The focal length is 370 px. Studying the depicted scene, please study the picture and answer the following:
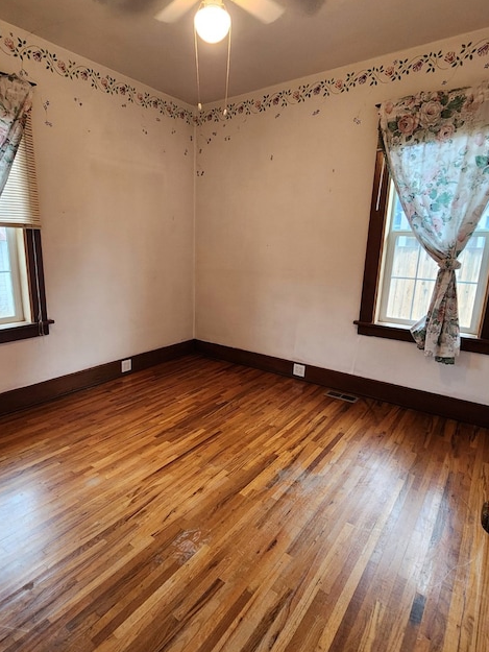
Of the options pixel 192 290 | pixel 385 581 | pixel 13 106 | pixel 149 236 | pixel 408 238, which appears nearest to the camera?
pixel 385 581

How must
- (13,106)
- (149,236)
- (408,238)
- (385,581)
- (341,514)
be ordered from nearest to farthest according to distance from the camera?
1. (385,581)
2. (341,514)
3. (13,106)
4. (408,238)
5. (149,236)

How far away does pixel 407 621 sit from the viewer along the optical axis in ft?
4.60

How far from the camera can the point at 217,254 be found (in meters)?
4.03

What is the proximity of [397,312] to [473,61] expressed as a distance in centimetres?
176

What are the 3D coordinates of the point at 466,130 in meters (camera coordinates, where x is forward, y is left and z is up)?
(2.63, -1.46, 1.29)

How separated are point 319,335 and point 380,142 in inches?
64.0

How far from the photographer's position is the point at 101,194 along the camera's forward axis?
3118 millimetres

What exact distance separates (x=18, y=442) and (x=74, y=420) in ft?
1.32

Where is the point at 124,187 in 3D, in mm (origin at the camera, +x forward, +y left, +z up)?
(3300, 1089, 1239)

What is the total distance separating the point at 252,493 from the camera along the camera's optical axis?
2.02 m

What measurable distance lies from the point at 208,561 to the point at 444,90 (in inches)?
128

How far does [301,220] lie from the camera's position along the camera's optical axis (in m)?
3.46

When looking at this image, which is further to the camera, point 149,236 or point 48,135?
point 149,236

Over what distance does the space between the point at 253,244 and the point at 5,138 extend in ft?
7.26

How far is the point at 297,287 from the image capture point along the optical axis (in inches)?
141

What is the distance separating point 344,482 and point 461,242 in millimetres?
1803

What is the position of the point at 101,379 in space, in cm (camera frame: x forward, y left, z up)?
(337, 133, -50)

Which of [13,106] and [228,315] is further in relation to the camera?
[228,315]

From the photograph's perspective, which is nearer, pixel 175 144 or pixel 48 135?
pixel 48 135

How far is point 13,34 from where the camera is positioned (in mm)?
2395

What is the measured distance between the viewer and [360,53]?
2.86m

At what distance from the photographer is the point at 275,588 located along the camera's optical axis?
4.85 ft
